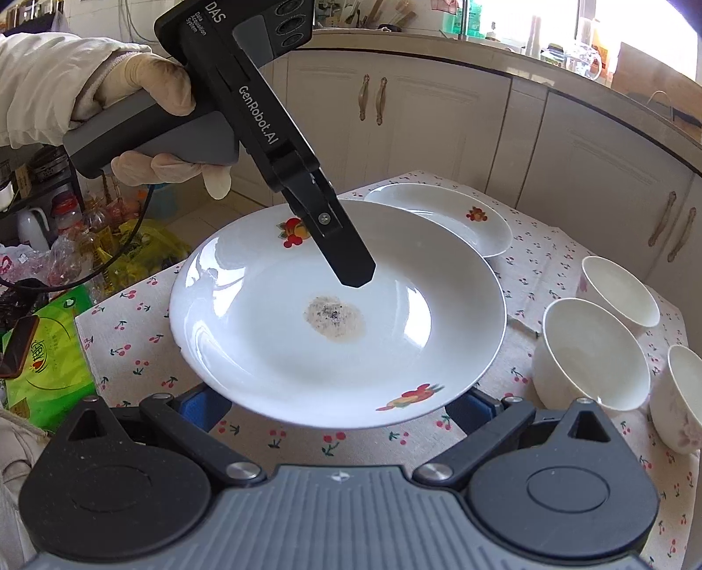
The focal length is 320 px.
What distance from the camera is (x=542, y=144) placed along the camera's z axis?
0.559 meters

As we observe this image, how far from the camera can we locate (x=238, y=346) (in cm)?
14.1

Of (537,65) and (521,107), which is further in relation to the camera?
(521,107)

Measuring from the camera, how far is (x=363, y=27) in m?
1.042

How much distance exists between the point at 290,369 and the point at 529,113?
0.739 meters

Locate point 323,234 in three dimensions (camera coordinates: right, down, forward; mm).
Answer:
(-7, -29, 143)

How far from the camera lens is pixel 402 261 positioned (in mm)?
197

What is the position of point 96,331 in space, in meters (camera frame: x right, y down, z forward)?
(-0.214, 0.027, 0.228)

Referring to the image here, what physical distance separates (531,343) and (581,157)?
55.3cm

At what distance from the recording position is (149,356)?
0.217m

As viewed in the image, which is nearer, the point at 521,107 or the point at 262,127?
the point at 262,127

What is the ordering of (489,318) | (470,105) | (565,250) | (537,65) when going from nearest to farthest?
(489,318) → (565,250) → (537,65) → (470,105)

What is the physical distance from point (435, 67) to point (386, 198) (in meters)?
0.521

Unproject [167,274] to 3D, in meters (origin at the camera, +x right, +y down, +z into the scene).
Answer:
(-0.172, -0.026, 0.295)

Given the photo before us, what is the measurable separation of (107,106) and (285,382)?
0.206 meters

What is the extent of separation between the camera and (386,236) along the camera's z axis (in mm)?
209

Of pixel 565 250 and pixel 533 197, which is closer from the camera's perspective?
pixel 565 250

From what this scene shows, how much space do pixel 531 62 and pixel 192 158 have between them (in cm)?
67.3

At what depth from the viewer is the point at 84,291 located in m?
0.577

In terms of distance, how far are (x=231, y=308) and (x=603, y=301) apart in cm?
30.1

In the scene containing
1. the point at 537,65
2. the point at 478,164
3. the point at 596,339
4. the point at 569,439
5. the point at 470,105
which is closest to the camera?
the point at 569,439

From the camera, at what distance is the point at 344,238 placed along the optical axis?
14.4cm

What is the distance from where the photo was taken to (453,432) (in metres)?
0.186
